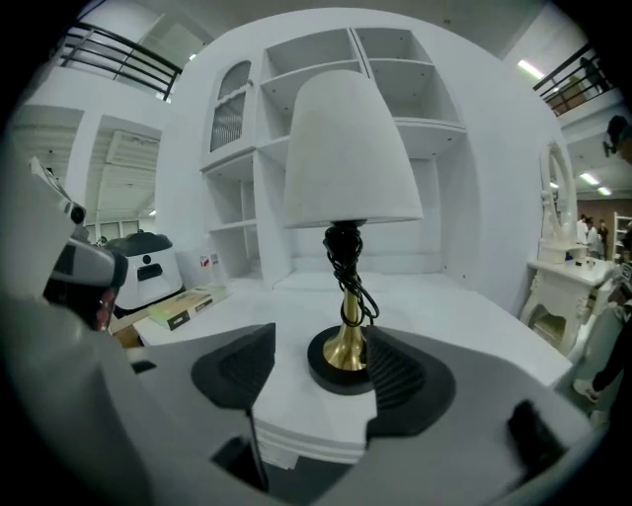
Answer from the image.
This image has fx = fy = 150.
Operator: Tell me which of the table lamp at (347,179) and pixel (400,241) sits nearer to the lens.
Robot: table lamp at (347,179)
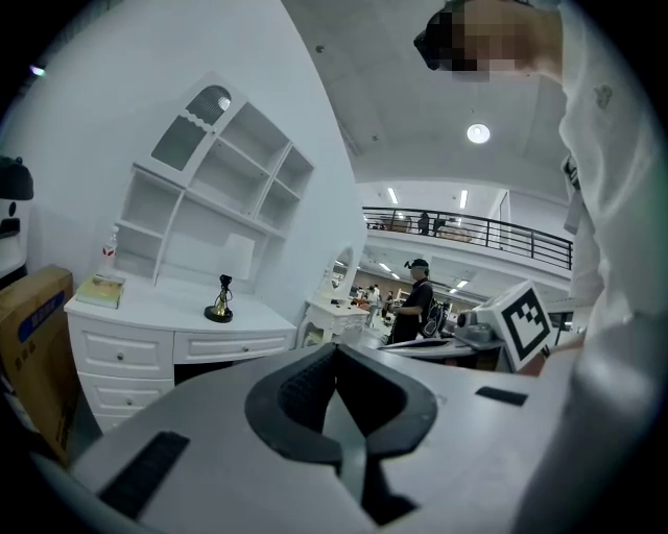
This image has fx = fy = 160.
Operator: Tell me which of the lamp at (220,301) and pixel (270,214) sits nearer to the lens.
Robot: lamp at (220,301)
